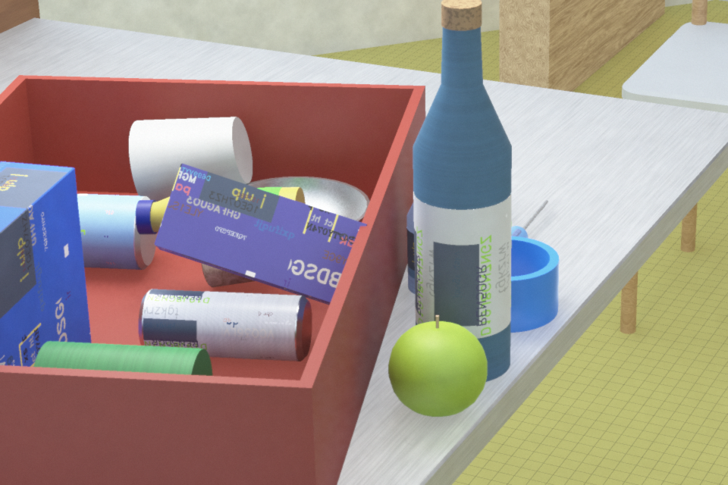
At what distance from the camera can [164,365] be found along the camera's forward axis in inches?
51.21

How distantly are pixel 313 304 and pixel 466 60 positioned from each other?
0.312 meters

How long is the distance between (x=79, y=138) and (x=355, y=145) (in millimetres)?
275

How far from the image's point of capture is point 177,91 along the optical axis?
5.876 ft

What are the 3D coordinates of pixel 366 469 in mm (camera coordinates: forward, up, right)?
(1355, -165, 2)

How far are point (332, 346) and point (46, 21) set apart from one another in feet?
3.980

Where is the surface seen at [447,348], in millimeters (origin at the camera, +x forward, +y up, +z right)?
(1388, -79, 62)

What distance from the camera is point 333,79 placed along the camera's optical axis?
2.152m

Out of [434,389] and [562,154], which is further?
[562,154]

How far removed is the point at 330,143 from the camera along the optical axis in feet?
5.868

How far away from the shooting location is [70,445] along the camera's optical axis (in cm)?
126.7

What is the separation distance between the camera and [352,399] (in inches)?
54.79

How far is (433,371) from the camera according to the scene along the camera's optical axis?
1.383 m

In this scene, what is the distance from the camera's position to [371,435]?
1.400m

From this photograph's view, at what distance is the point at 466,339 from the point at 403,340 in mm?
48

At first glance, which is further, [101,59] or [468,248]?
[101,59]

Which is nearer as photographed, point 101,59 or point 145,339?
point 145,339

